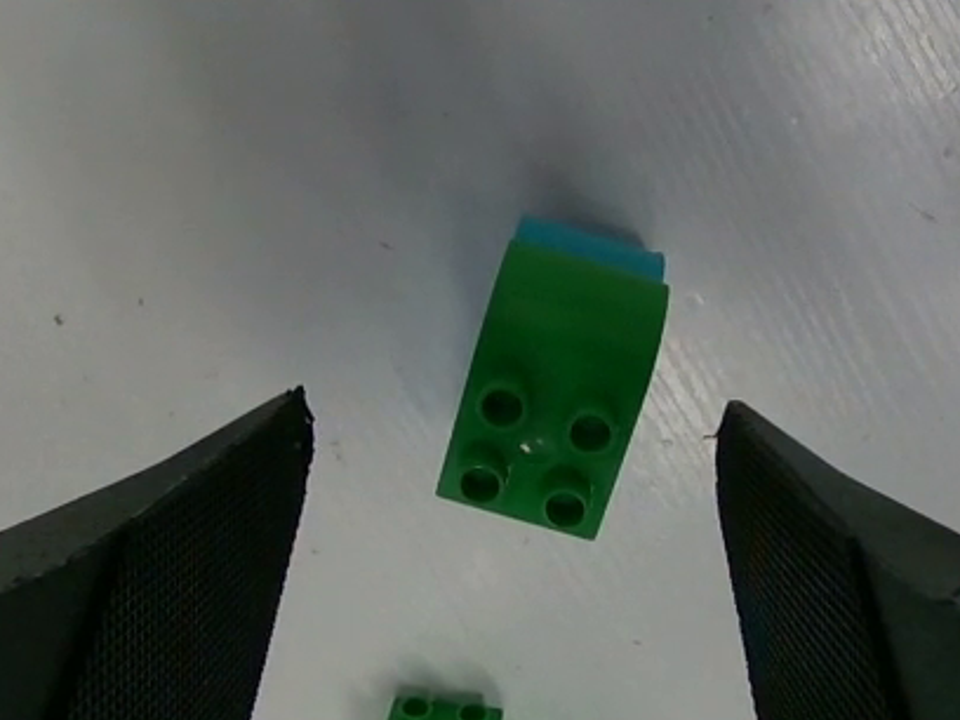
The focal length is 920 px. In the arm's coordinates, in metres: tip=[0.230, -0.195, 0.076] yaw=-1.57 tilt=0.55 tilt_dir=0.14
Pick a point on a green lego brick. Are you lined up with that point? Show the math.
Green lego brick: pixel (572, 332)
Going straight down, the gripper lands at: (521, 377)
Gap right in the picture ≈ 0.009 m
Gap up in the picture ≈ 0.007 m
Picture right, in the arm's axes = (cos(yaw), sin(yaw)) = (cos(-1.57), sin(-1.57)) = (0.001, -1.000)
Picture up, in the arm's axes = (-sin(yaw), cos(yaw)) = (1.000, 0.001)
Move = gap right × picture right + gap up × picture up = 0.009 × (0.001, -1.000) + 0.007 × (1.000, 0.001) = (0.007, -0.009) m
Target = tip + move = (0.230, -0.195) + (0.007, -0.009) = (0.237, -0.204) m
Length of the move = √(0.007² + (-0.009)²) = 0.011 m
Lined up (within 0.02 m)? 0.011 < 0.02, so yes
